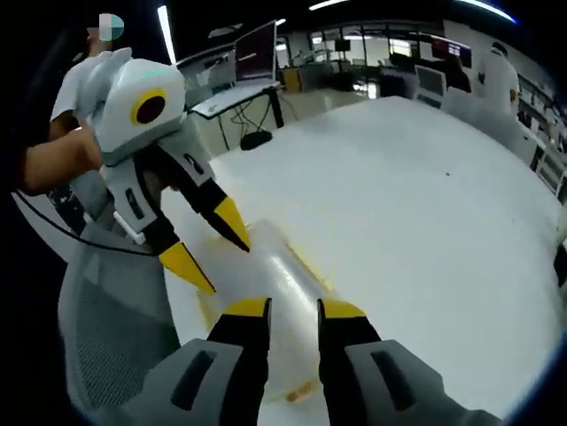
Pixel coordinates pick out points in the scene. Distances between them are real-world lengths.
Please give distance of point column 129, row 214 from point column 427, row 220.
=> 14.4 inches
How far back from the lens is point column 248, row 177?
=> 16.0 inches
what is distance between point column 248, row 177 and point column 173, row 287
=> 10.9 inches
What depth does the camera see point column 427, row 220 at?
=> 9.6 inches
Find out if point column 173, row 287 is farther than 19 inches from the camera
Answer yes or no.
=> no
